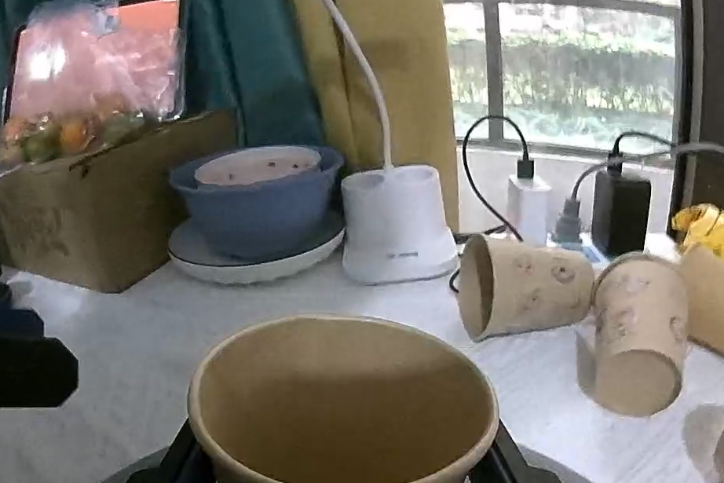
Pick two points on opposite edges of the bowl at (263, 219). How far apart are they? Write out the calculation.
Real size ~ 12.3 cm
Edges: (188, 211), (329, 201)
Size in pixels = sqrt((329 - 188)**2 + (211 - 201)**2) = 141 px
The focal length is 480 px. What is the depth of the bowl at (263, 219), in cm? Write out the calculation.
Depth = focal length * real size / size in pixels = 480 * 12.3 / 141 = 41.9 cm
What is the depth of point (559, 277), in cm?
28.7
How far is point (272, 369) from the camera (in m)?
0.13
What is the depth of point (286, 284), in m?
0.39
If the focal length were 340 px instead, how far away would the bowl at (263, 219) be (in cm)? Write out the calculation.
Depth = focal length * real size / size in pixels = 340 * 12.3 / 141 = 29.7 cm
